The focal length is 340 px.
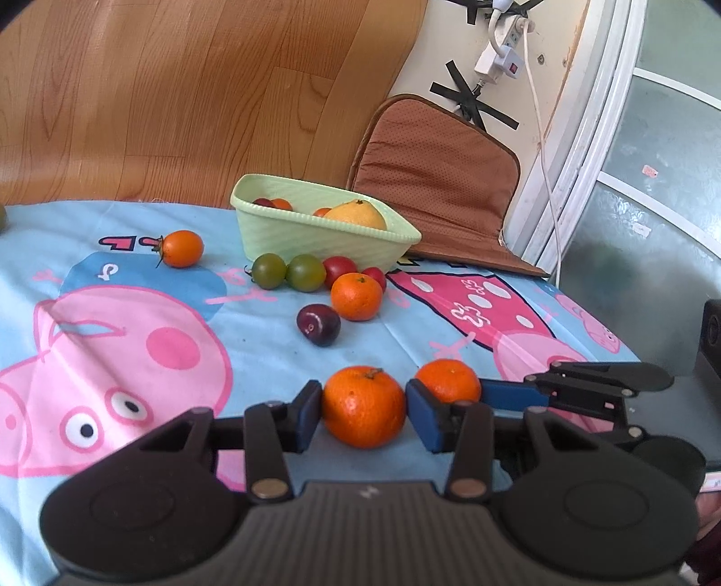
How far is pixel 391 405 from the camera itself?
0.474 ft

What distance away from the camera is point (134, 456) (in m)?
0.059

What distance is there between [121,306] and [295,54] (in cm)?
37.7

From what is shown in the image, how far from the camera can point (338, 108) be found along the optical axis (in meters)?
0.428

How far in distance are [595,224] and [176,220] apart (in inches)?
28.88

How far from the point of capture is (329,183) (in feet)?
1.652

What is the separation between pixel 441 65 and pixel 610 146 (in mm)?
395

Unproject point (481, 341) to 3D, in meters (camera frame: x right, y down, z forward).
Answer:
(0.100, 0.028, 0.283)

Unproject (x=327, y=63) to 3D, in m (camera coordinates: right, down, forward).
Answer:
(-0.056, -0.337, 0.367)

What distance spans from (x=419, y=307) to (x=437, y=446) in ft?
0.678

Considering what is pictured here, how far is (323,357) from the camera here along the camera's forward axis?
0.672 ft

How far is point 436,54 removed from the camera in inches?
16.85

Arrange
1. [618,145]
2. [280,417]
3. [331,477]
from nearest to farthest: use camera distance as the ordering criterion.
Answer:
[280,417] → [331,477] → [618,145]

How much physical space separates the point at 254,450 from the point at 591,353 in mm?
415

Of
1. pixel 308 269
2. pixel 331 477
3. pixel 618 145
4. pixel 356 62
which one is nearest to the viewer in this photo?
pixel 331 477

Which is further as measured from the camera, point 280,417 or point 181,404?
point 181,404

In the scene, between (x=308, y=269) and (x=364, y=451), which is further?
(x=308, y=269)

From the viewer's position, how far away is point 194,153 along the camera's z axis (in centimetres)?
37.9

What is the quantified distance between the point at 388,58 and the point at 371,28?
56mm

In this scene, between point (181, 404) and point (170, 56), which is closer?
point (181, 404)

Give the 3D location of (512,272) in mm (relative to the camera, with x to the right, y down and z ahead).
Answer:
(236, -61, 515)

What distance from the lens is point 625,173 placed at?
49.1 cm

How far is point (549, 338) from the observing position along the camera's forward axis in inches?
13.37
